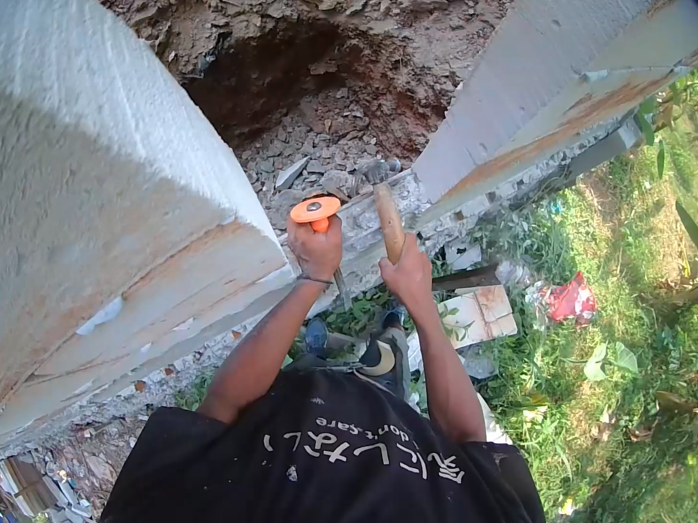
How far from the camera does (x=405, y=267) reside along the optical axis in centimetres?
47.1

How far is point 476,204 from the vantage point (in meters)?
0.629

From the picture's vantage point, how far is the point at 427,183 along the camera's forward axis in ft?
1.533

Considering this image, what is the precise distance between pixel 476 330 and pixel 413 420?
43.46 inches

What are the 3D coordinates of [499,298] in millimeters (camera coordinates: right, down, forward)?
(743, 174, 1327)

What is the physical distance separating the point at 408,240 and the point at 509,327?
1.084m

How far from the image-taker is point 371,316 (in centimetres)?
140.6

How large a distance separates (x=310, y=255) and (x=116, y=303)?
0.333 meters

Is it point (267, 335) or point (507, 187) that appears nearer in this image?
point (267, 335)

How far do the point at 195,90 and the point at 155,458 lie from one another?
2.429ft

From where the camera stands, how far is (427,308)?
0.446 m

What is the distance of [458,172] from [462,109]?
10.3 cm

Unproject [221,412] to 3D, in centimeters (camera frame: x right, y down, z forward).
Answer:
(-14.2, 16.8, 27.9)

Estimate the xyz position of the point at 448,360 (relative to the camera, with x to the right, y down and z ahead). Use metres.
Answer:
(0.150, 0.146, 0.411)

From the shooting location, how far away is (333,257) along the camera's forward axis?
1.496 ft

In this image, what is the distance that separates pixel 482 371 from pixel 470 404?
1076 millimetres

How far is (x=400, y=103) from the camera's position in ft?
2.174

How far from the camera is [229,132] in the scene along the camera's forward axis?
786mm

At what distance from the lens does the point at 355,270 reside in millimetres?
608
